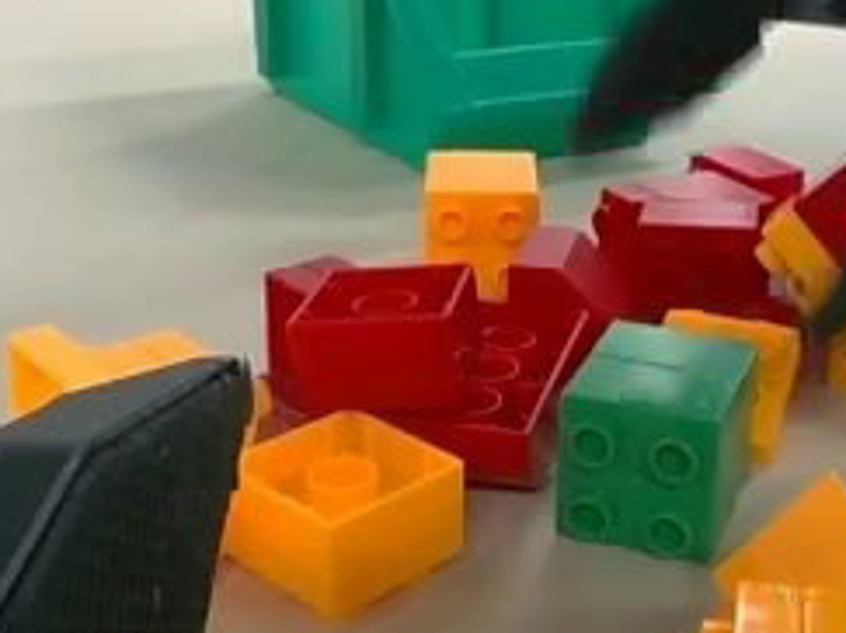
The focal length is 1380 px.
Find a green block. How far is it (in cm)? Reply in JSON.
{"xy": [656, 426], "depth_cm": 25.4}
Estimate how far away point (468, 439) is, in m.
0.277
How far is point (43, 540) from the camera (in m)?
0.069
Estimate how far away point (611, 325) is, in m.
0.309
